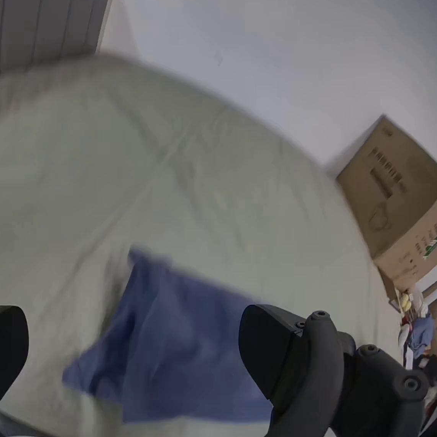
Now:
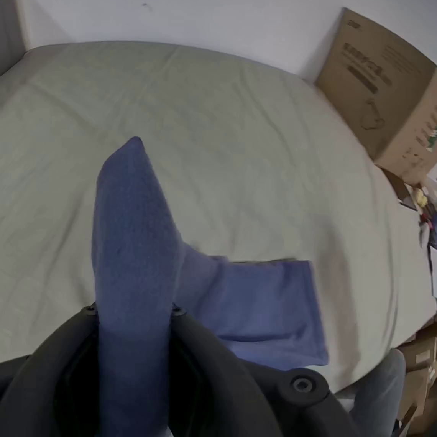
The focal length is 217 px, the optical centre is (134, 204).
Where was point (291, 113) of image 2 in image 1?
[314, 196]
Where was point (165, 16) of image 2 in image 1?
[230, 73]
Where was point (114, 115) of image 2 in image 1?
[174, 138]
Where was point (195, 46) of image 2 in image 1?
[245, 110]
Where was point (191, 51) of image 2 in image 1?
[241, 112]
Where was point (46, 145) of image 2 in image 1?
[105, 135]
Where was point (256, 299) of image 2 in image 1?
hidden
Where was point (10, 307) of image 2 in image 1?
[19, 280]
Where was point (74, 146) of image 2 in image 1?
[134, 148]
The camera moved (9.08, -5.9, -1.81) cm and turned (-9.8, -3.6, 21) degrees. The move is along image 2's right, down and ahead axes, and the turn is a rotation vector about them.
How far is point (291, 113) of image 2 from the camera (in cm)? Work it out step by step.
Same point in image 1: (314, 196)
Lens distortion: too large to triangulate
Depth: about 53.1 cm
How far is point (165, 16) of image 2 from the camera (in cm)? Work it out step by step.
Same point in image 1: (230, 73)
Lens distortion: too large to triangulate
Depth: about 71.1 cm
